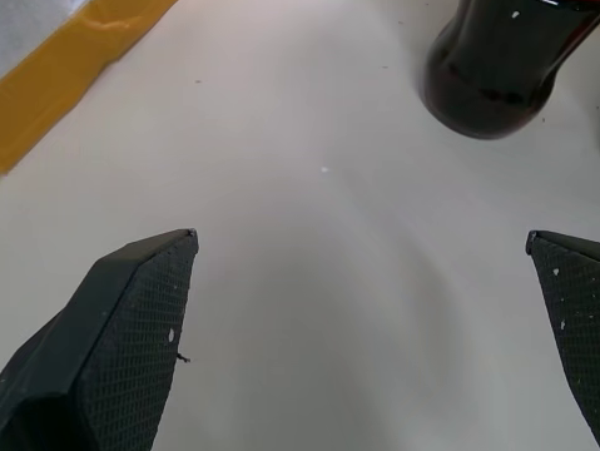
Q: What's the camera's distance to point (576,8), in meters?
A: 0.156 m.
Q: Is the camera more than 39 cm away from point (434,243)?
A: No.
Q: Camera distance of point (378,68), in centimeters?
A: 23.4 cm.
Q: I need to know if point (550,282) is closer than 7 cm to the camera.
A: No.
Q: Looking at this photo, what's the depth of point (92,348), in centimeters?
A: 6.2 cm.
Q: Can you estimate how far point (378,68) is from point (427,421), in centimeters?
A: 15.7 cm.
